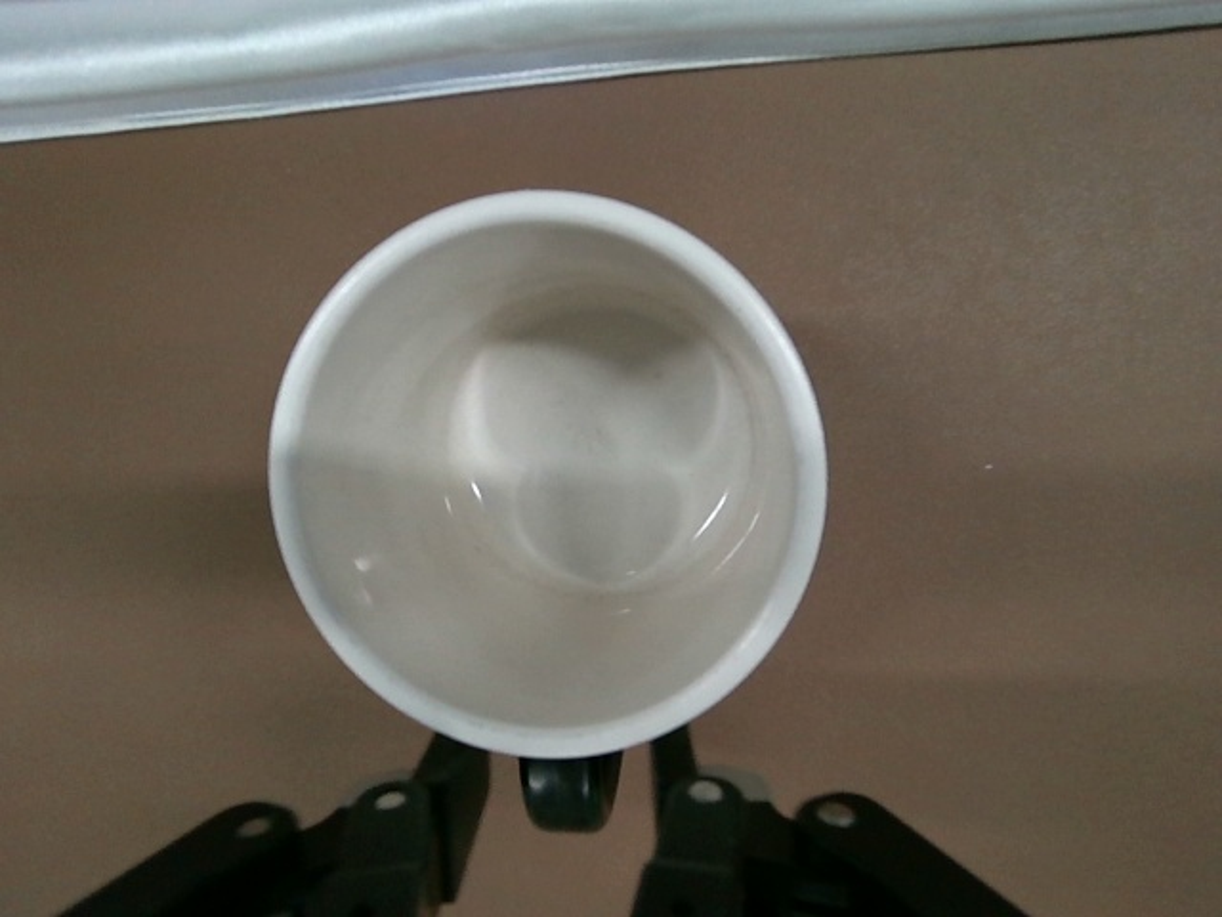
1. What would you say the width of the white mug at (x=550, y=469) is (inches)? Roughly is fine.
4 in.
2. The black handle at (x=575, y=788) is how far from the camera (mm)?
138 mm.
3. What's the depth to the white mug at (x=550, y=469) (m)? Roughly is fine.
0.20 m.
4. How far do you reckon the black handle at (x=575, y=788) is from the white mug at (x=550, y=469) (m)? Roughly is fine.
0.09 m.
